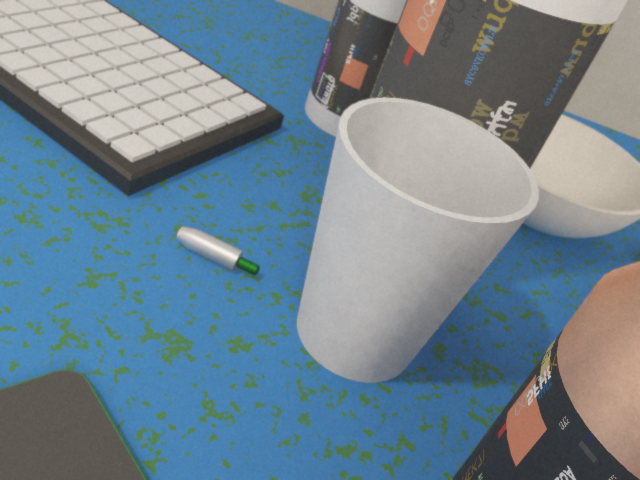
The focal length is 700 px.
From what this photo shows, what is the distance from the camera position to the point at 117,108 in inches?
15.22

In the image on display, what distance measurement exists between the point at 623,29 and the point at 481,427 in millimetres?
552

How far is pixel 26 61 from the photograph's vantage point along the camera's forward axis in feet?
1.30

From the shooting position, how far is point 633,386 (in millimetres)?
158

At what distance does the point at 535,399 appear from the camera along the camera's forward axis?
0.626ft

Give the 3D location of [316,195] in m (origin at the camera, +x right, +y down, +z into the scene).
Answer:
(-0.002, -0.026, 0.409)

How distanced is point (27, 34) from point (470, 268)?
0.31 meters

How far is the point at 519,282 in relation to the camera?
0.40 m

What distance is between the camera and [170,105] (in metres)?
0.41

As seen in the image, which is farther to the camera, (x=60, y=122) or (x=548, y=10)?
(x=60, y=122)

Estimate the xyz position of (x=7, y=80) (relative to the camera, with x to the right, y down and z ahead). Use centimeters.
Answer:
(-17.1, -8.7, 38.2)

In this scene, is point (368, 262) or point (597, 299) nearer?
point (597, 299)

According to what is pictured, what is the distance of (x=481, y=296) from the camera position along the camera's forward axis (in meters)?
0.38

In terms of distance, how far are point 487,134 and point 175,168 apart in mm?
170

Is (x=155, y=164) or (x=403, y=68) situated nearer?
(x=403, y=68)

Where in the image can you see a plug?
(215, 250)

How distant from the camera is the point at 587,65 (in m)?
0.30
